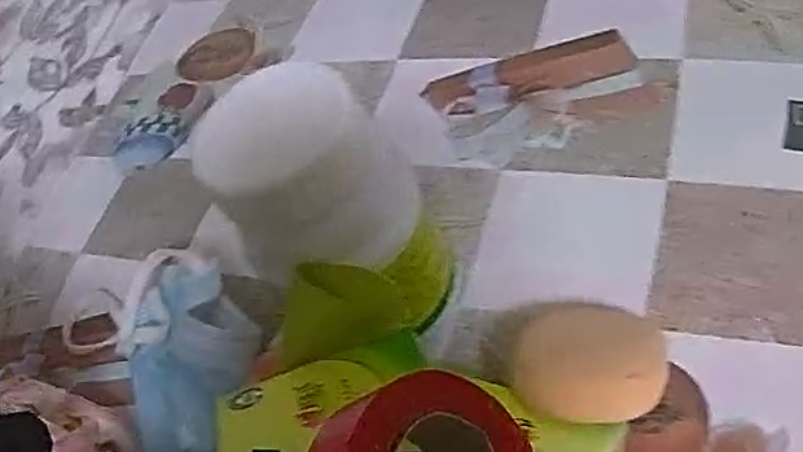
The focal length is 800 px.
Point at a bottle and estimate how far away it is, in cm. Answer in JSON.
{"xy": [289, 154], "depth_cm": 20.7}
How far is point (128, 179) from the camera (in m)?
0.401
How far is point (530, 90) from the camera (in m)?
0.321
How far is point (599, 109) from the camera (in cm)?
30.0
